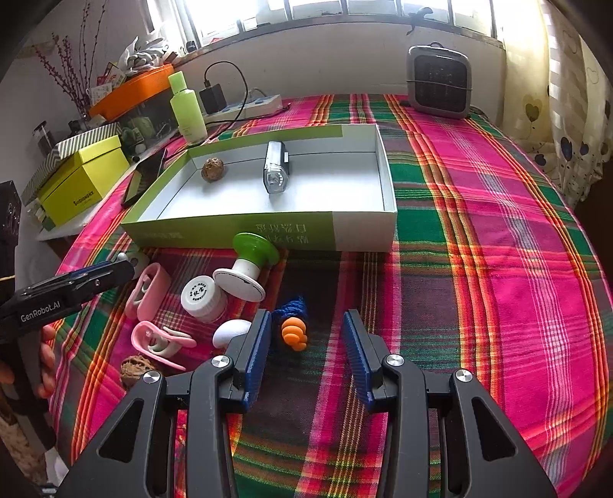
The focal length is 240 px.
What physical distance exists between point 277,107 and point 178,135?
27.7 centimetres

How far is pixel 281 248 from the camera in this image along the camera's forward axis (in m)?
0.165

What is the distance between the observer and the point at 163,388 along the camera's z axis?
0.062m

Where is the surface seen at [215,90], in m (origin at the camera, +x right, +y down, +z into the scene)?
(-0.199, -0.373, 0.405)

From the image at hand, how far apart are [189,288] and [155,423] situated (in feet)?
0.336

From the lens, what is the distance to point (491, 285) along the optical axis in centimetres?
11.9

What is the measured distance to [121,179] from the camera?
1.301 ft

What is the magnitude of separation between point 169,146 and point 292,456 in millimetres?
583

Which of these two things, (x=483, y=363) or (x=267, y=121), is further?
(x=267, y=121)

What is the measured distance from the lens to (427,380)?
69mm

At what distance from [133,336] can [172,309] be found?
38mm

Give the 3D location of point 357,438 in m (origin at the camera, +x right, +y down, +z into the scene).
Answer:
(0.025, 0.087, 0.087)

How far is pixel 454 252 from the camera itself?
0.463ft

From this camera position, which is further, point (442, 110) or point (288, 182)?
point (442, 110)

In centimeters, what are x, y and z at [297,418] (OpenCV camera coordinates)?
(-0.4, 8.1, 9.8)

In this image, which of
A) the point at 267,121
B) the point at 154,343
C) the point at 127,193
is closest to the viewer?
the point at 154,343

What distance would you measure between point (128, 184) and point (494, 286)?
1.788 ft

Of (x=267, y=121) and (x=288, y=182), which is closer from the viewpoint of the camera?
(x=288, y=182)

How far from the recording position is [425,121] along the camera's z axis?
29.7cm

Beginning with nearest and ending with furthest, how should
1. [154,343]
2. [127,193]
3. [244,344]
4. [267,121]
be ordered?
1. [244,344]
2. [154,343]
3. [127,193]
4. [267,121]

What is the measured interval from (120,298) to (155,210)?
106 millimetres

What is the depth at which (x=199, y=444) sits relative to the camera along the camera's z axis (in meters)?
0.041

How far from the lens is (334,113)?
0.353 meters
